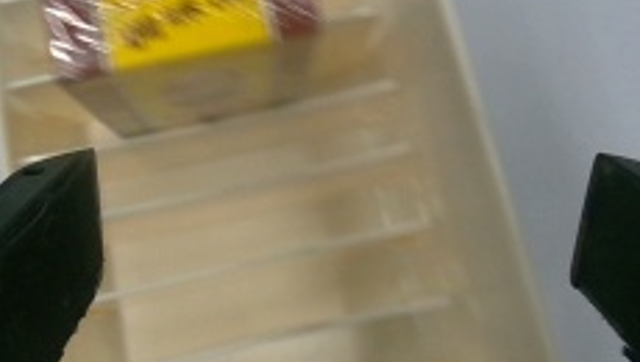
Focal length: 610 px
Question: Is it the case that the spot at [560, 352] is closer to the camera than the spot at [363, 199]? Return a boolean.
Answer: false

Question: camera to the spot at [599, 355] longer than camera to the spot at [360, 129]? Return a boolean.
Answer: true

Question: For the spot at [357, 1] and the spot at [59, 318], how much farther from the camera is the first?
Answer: 13.6 cm

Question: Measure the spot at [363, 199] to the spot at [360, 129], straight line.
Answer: 2.8 cm

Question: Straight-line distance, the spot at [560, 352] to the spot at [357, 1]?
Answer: 16.1 cm

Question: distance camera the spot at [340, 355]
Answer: 23.7 cm

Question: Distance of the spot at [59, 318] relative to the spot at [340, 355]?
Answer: 17.1 cm

